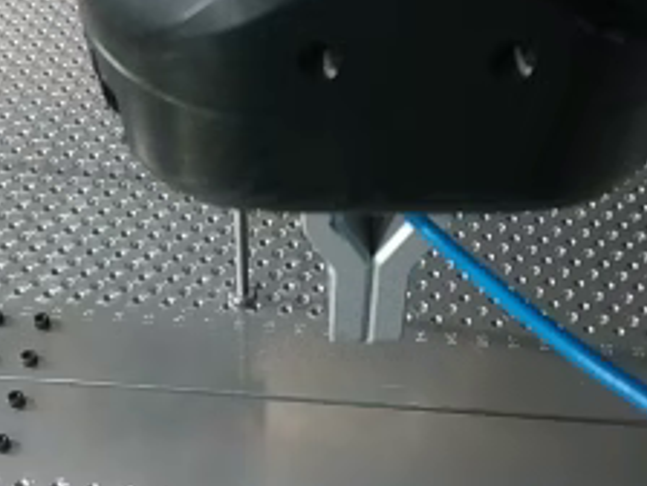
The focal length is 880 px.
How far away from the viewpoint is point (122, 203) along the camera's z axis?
2.106 feet

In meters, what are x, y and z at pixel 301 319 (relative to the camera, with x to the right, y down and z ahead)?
(-0.014, 0.051, 0.582)

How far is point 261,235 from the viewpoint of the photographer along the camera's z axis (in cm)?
62.9

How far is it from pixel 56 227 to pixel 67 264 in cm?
3.8

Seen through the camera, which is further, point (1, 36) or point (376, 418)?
point (1, 36)

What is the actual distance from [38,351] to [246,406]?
138mm

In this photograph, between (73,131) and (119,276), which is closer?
(119,276)

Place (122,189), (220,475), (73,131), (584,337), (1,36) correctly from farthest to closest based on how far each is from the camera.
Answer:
1. (1,36)
2. (73,131)
3. (122,189)
4. (584,337)
5. (220,475)

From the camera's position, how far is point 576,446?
1.735 ft

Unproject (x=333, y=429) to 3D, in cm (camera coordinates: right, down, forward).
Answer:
(0.6, 11.3, 52.9)

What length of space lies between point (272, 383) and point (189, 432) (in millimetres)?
61

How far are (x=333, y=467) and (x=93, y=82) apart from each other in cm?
40.4

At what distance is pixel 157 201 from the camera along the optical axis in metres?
0.65

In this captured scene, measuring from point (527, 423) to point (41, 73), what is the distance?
1.603 ft

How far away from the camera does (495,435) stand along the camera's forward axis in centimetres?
53.3

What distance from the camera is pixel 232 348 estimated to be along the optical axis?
1.848 ft

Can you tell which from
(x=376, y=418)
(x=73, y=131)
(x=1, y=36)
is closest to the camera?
(x=376, y=418)

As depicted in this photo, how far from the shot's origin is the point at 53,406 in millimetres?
525

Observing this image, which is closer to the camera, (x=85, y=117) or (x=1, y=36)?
(x=85, y=117)

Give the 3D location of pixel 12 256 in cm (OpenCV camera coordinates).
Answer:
(-21.5, 0.9, 60.3)

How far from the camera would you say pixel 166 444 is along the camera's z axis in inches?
20.24

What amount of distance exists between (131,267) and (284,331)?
118 millimetres

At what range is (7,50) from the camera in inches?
30.13
